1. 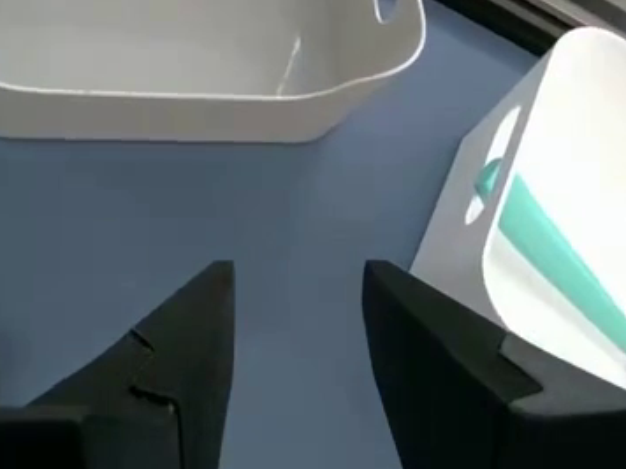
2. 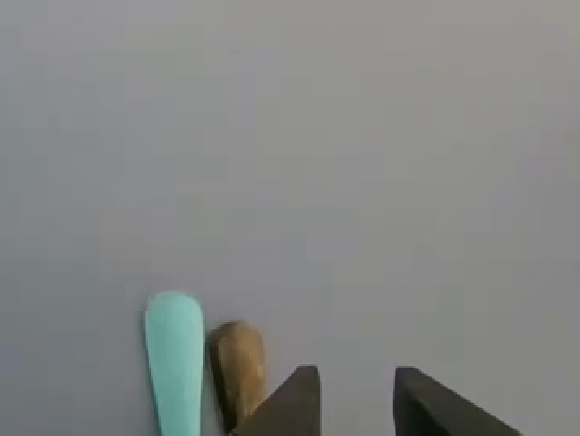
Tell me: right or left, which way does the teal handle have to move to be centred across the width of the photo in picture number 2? right
